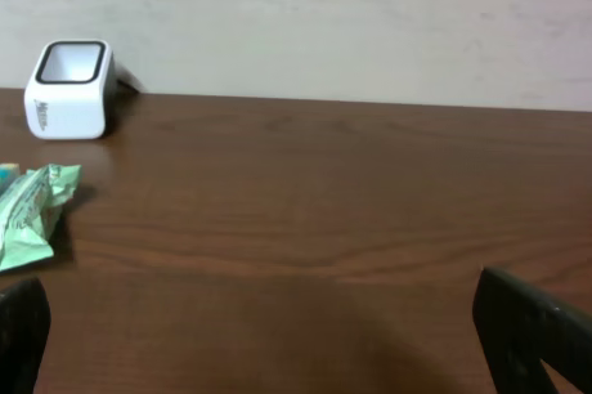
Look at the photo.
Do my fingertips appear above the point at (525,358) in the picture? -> Yep.
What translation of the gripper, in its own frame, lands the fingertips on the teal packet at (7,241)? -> Left 0.178 meters, down 0.105 meters, forward 0.174 meters.
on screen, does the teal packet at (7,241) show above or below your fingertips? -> Above.
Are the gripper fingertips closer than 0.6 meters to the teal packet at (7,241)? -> Yep.
